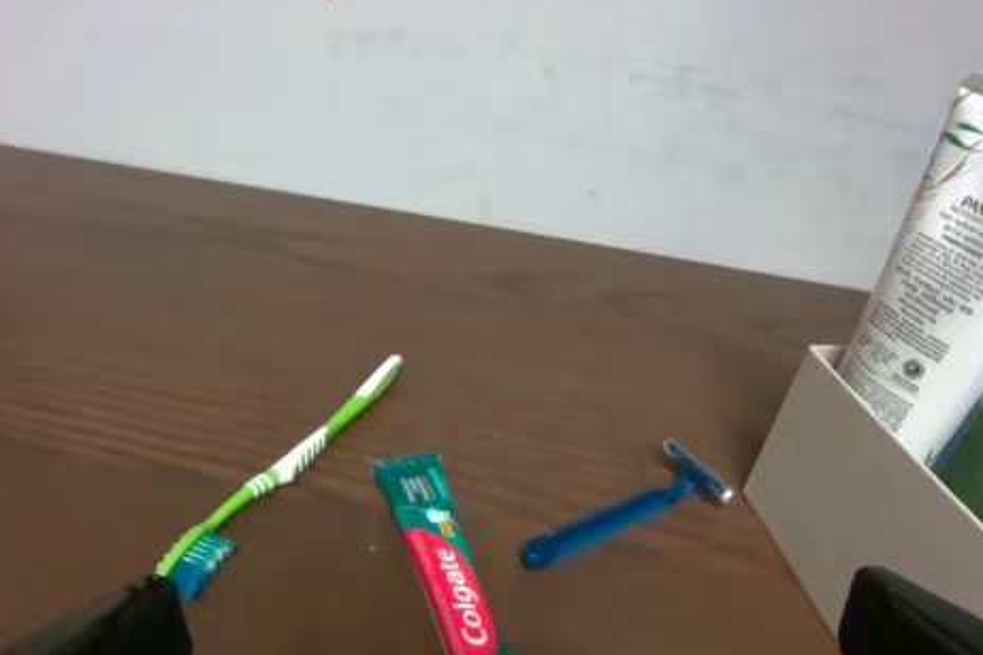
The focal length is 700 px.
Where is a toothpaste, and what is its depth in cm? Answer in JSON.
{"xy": [410, 476], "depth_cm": 32.4}
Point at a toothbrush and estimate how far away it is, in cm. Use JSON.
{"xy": [201, 551], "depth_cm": 27.8}
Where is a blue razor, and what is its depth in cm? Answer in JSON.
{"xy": [608, 521], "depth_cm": 32.6}
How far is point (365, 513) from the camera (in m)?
0.32
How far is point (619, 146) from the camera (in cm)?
56.0
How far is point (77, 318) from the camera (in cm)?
41.2
